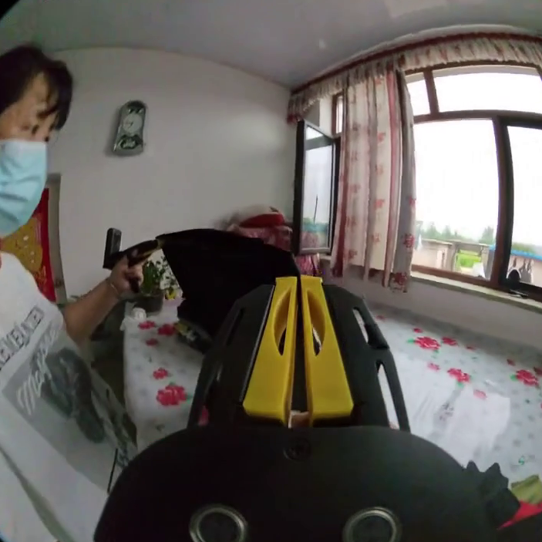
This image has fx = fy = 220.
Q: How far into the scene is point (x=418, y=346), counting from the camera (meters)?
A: 1.20 m
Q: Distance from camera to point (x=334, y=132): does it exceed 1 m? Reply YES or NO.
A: YES
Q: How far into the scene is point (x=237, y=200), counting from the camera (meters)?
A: 2.20 m
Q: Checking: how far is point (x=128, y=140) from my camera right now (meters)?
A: 1.46 m
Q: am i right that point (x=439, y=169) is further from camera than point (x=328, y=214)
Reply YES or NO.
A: NO
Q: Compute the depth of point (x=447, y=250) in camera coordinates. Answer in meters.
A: 1.58 m
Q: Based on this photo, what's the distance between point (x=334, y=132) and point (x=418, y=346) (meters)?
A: 2.30 m
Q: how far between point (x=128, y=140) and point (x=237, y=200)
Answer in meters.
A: 1.21 m
